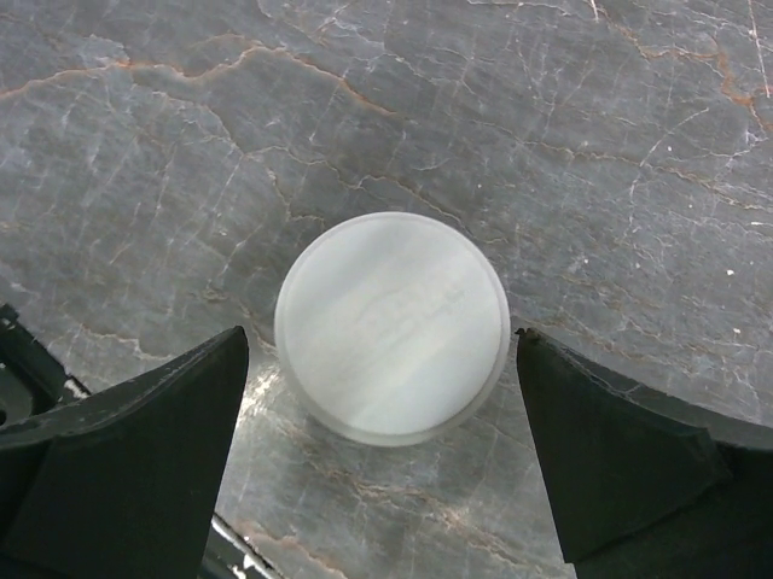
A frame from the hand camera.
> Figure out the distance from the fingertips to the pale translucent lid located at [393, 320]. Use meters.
0.023 meters
